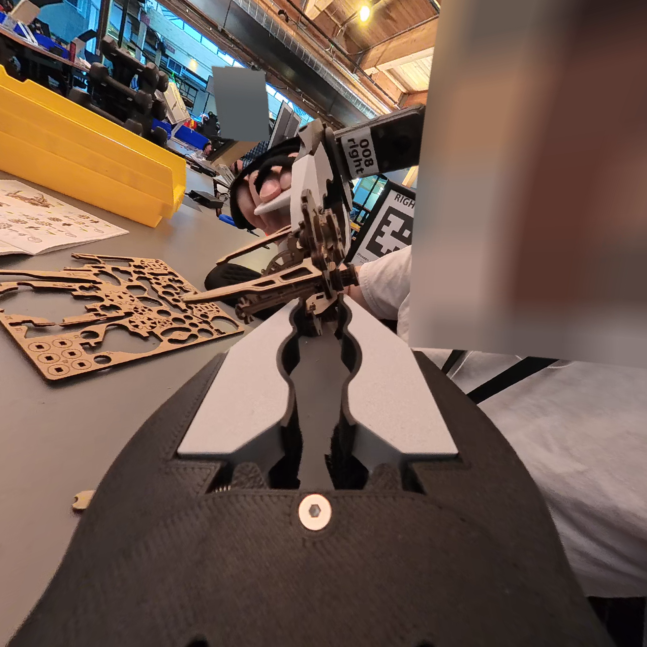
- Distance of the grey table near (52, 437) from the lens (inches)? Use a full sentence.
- The camera sees the grey table near (52, 437) at a depth of 5.8 inches.
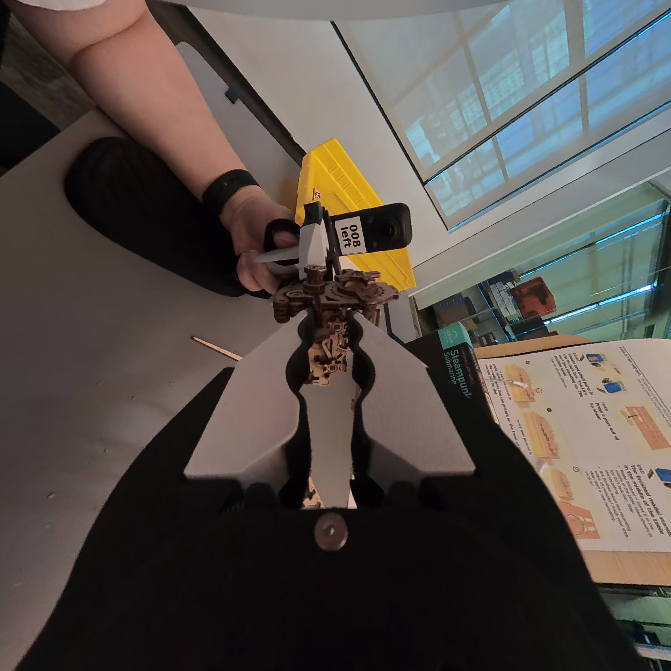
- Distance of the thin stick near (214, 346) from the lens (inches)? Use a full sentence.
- The camera sees the thin stick near (214, 346) at a depth of 11.2 inches.
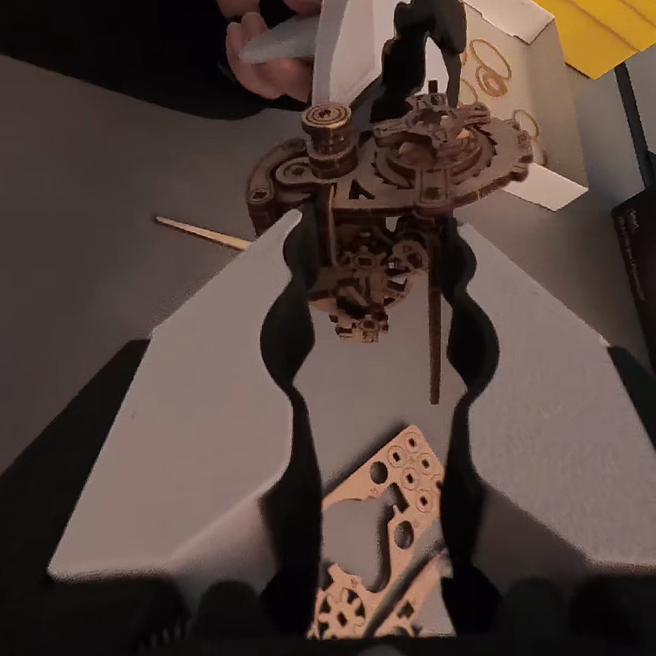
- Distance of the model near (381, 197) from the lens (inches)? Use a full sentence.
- The camera sees the model near (381, 197) at a depth of 5.5 inches.
